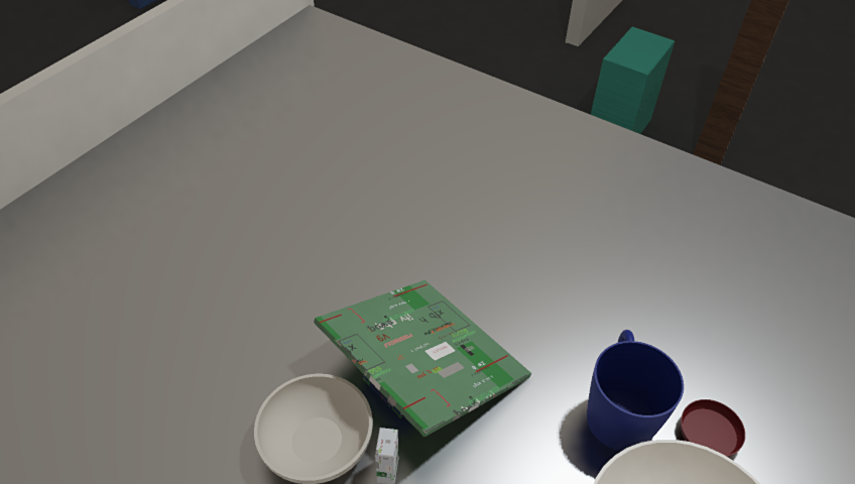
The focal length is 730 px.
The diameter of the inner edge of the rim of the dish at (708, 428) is 62 millimeters.
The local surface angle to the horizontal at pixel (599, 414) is 85°.
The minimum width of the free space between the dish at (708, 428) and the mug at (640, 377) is 20 millimeters.
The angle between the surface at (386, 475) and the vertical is 0°.
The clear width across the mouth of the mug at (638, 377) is 81 millimeters.
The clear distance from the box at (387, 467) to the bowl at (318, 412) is 11 millimeters.
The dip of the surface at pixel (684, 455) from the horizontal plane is 61°.
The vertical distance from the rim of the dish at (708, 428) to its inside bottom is 12 millimeters.
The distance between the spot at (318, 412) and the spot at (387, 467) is 112 millimeters.
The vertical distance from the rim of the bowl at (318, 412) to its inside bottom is 32 millimeters.
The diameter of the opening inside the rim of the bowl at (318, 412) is 108 millimeters.
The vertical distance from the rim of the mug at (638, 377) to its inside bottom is 79 millimeters.
